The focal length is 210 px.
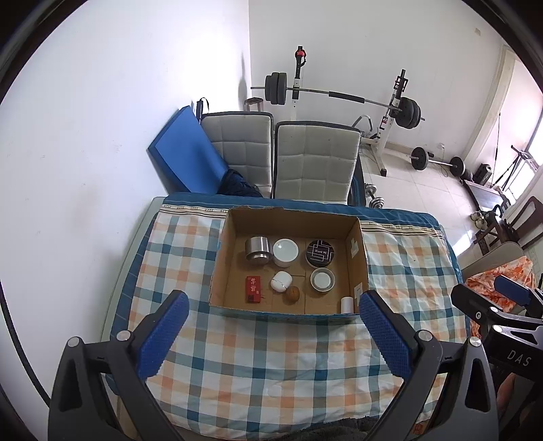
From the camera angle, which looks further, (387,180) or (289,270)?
(387,180)

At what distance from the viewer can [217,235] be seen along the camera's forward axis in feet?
1.942

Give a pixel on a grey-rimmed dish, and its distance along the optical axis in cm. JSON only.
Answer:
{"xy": [322, 279], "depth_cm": 49.9}

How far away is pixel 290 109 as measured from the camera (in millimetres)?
1853

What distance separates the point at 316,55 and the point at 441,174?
215.1 cm

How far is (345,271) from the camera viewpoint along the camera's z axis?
0.533 meters

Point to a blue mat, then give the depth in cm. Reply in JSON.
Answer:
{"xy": [187, 163], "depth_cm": 80.6}

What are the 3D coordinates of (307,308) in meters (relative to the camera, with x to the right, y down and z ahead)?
(0.086, 0.190, 0.482)

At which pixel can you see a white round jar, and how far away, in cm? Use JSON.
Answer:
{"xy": [286, 252], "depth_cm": 52.9}

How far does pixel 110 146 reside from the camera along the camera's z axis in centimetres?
44.1

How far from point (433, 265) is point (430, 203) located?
169.7 centimetres

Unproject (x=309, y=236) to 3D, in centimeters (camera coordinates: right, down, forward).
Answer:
(10.5, 1.8, 59.3)

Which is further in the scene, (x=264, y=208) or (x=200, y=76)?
(x=200, y=76)

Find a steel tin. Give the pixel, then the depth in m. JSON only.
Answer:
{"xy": [258, 249], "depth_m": 0.501}

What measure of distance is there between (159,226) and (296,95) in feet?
5.563

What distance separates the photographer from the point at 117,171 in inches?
19.66

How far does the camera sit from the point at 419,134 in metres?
1.938

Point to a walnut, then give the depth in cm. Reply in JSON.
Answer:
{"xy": [293, 293], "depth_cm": 48.1}

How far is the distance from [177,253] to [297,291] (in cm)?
35.2

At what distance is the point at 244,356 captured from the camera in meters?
0.413

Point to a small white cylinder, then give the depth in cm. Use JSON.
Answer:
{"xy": [347, 304], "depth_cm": 45.8}

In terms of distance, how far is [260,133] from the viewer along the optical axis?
0.934 metres

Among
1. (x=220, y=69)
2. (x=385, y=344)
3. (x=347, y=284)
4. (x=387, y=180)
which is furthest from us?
(x=387, y=180)
